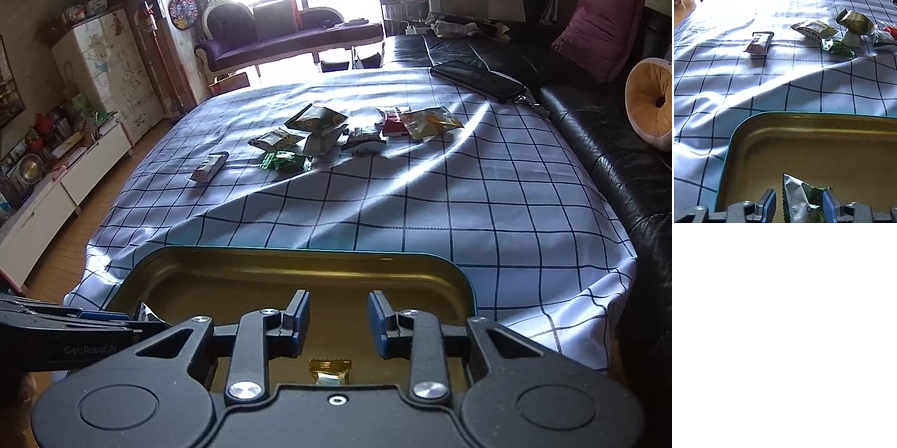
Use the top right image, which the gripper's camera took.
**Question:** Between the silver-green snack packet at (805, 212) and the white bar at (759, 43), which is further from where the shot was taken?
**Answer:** the white bar

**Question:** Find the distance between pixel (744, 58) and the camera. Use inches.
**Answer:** 12.5 in

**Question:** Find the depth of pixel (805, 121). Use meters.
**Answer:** 0.234 m

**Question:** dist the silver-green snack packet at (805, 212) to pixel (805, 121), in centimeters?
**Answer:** 12.3 cm

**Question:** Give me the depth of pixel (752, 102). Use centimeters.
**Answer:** 25.0 cm

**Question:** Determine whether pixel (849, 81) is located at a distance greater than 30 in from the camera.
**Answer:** no

